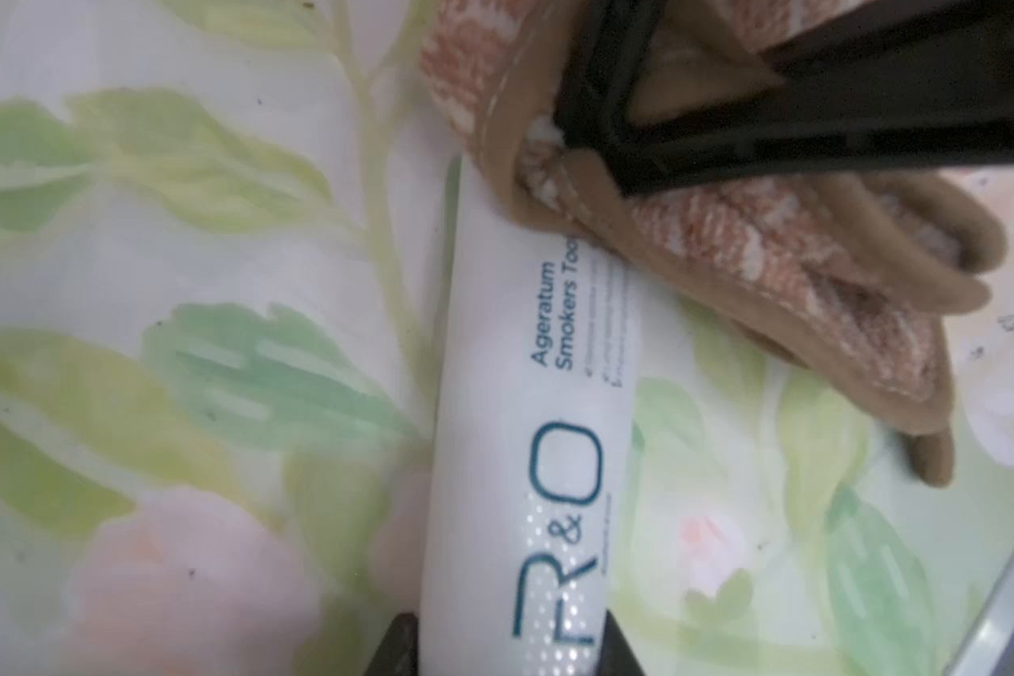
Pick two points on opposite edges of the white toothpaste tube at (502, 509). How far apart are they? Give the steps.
Real size ≈ 3.0 cm
Edge pixels: (431, 502), (613, 520)
Size in pixels = sqrt((613 - 431)^2 + (520 - 502)^2) = 183 px
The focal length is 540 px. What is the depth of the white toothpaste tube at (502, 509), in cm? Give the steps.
Distance = focal length * real size / size in pixels = 540 * 3.0 / 183 = 8.9 cm
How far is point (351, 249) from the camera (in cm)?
9.8
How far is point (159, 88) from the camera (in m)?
0.094
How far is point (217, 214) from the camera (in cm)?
9.3
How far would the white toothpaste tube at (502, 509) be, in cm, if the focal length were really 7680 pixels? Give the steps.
Distance = focal length * real size / size in pixels = 7680 * 3.0 / 183 = 125.9 cm
